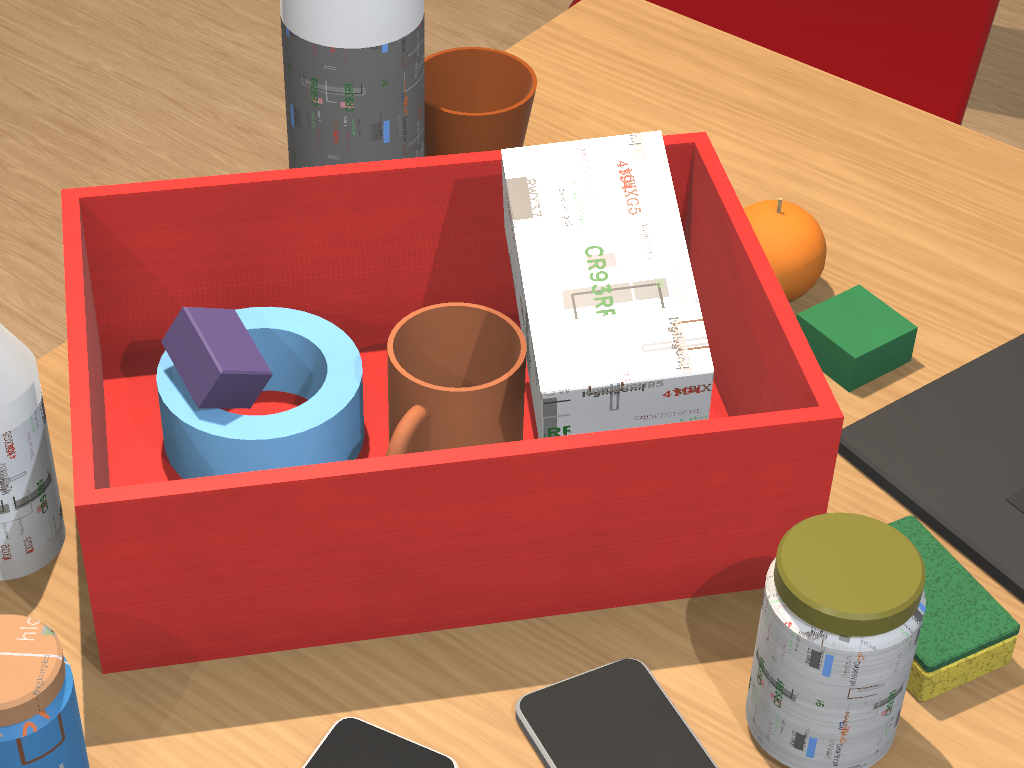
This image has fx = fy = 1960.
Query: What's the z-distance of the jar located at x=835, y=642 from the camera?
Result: about 89.8 cm
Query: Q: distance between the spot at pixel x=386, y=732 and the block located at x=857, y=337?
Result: about 39.8 cm
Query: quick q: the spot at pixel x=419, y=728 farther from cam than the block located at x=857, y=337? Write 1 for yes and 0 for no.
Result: 0
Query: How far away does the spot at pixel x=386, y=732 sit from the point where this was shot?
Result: about 96.7 cm
